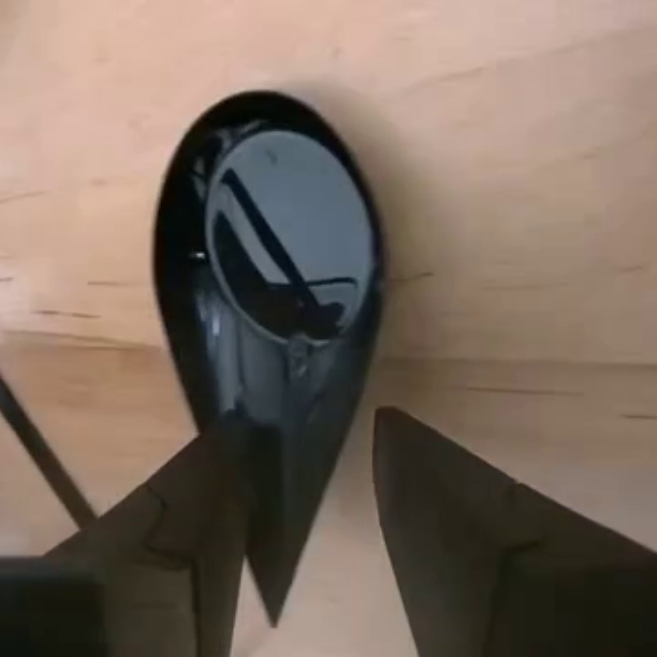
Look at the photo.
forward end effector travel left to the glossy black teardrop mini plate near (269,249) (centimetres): 0.6
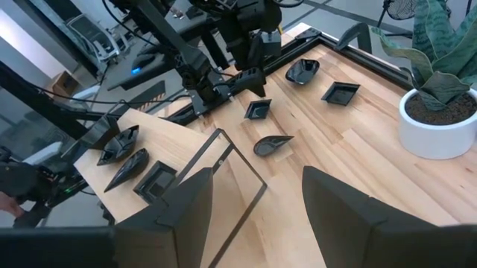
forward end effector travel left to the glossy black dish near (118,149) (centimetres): 34.6
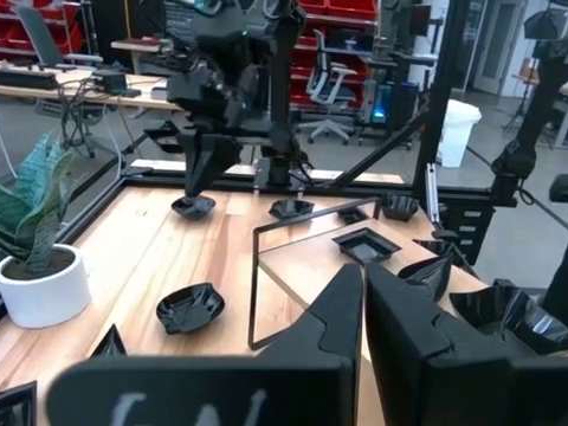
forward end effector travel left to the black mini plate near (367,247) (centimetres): 33.5
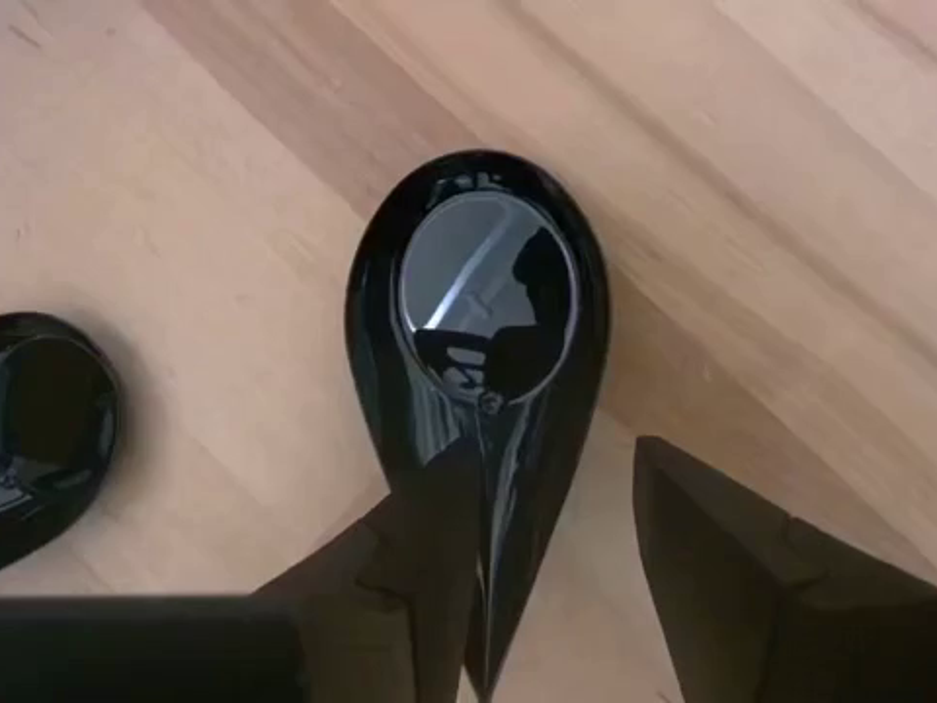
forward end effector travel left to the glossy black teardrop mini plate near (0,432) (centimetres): 2.7
